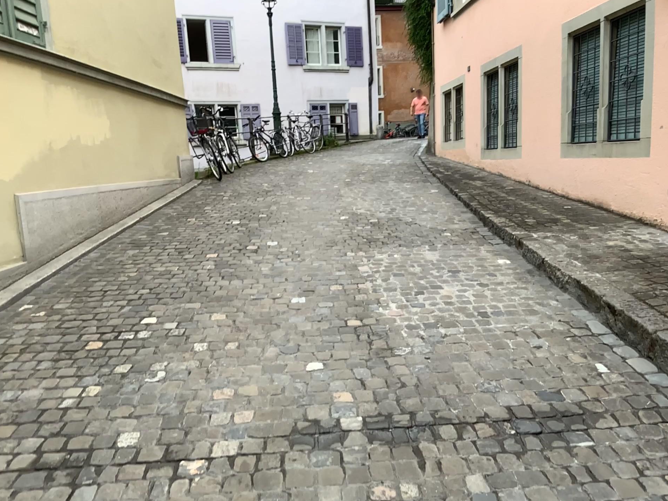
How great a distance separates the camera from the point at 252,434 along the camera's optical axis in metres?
2.29

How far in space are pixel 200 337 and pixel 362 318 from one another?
97 centimetres

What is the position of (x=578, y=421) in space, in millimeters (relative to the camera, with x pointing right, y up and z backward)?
(1004, -701, -2310)

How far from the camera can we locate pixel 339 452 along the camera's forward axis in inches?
85.1

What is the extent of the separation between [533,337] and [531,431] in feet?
2.96

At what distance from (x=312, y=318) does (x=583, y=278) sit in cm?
171

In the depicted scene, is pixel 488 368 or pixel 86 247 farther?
pixel 86 247

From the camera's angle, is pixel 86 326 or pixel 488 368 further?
pixel 86 326

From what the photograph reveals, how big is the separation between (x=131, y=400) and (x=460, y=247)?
10.2 ft

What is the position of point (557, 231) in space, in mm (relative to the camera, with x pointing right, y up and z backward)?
(1923, 161, -4836)

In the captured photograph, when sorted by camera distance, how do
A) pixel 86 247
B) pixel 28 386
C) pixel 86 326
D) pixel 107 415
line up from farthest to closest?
pixel 86 247 > pixel 86 326 > pixel 28 386 > pixel 107 415

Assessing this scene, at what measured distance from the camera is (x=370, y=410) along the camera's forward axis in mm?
2434

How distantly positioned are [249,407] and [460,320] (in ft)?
4.64

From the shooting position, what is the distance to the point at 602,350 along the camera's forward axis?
288 cm

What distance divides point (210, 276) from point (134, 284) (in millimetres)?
552

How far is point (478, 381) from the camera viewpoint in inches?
104

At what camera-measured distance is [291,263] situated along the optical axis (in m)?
4.48

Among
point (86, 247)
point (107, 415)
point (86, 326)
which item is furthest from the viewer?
point (86, 247)

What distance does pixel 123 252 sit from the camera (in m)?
4.86

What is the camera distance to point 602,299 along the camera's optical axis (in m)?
3.26

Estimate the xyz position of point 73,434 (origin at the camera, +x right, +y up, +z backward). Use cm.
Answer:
(-108, -76, -232)

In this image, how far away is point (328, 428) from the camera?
2.31 m
